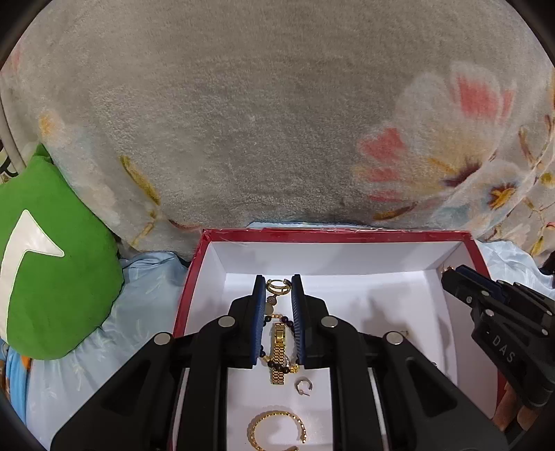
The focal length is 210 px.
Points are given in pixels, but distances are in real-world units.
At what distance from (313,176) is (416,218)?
0.515ft

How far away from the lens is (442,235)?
0.20 m

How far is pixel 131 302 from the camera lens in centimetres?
24.2

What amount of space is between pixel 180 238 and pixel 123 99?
0.641ft

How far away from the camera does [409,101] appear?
12.4 centimetres

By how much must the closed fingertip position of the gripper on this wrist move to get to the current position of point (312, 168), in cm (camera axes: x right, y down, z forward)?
(3.3, -8.8, 6.4)

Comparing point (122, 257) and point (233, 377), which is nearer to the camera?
point (233, 377)

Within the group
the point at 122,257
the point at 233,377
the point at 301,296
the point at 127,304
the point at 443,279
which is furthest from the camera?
the point at 122,257

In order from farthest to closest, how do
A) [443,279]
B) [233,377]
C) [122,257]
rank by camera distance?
[122,257] > [233,377] > [443,279]

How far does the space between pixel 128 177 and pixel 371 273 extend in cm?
31.5

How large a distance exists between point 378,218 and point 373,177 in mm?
69

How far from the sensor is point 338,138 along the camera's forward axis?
164 mm

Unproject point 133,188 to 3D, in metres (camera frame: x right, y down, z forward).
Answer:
(-0.161, -0.042, 0.196)

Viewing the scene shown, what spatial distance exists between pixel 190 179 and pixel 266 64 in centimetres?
12.8

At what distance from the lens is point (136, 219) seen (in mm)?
239

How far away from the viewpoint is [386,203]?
222 millimetres

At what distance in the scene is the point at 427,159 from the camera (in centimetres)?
16.4

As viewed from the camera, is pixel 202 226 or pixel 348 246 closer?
pixel 348 246

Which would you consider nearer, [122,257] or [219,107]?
[219,107]

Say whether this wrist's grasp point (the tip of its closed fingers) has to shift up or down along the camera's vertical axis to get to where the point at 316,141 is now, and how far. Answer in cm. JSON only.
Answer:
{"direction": "up", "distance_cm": 10.6}

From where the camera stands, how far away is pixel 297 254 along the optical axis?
23.1cm

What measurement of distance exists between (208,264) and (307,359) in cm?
17.3

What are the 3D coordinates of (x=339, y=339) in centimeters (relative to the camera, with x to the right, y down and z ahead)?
(2.2, 4.1, 6.7)

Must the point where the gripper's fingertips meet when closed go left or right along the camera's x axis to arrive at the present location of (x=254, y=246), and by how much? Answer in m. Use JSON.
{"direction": "left", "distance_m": 0.024}

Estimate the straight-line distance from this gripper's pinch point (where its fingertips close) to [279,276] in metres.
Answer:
0.14

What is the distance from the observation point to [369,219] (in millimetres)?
248

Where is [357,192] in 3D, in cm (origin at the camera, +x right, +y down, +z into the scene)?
(8.4, -3.5, 21.4)
